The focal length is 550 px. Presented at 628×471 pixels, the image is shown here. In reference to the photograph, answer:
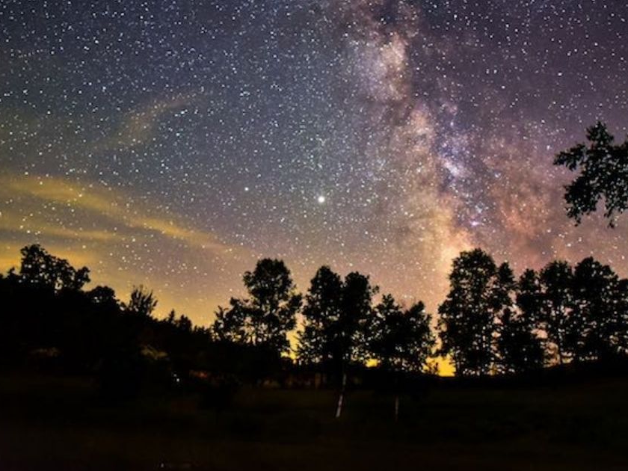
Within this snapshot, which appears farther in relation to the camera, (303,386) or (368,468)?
(303,386)

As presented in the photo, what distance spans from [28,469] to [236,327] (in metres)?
60.5

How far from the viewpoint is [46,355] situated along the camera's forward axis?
146 ft

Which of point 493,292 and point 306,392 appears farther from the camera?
point 493,292

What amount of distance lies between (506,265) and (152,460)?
5735 centimetres

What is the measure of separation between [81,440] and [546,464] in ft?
47.6

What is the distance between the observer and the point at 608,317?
6345 cm

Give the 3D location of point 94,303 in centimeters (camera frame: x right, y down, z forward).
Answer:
(-1983, 614, 5013)

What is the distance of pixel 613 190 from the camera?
39.8 feet

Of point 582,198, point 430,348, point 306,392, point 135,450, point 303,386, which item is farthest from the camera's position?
point 430,348

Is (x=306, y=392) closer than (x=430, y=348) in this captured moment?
Yes

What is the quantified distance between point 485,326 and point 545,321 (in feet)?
26.8

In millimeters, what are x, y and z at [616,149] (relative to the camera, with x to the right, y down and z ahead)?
(6728, -1916, 11906)

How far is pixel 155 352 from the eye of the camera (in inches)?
1447

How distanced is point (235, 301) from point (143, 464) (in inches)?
2360

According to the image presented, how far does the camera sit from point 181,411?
100 feet

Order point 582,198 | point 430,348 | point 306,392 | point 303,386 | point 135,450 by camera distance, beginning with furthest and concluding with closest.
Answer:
point 430,348
point 303,386
point 306,392
point 135,450
point 582,198

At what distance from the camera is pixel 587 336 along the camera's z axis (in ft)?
208

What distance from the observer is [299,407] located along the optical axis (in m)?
36.6

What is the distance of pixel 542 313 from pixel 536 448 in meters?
47.6

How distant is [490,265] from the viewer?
63.2 m

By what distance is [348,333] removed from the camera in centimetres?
7263

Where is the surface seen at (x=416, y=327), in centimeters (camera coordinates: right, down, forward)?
(1238, 1119, 6560)
